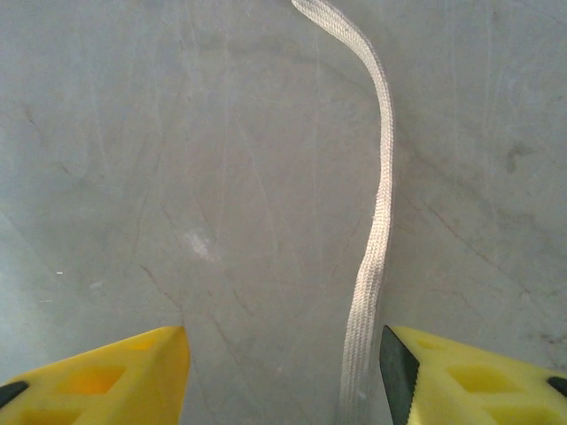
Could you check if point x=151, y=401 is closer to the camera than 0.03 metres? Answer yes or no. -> No.
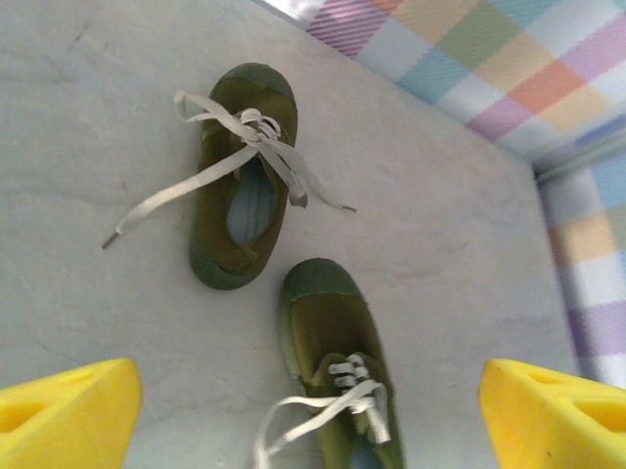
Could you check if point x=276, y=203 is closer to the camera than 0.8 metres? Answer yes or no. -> Yes.
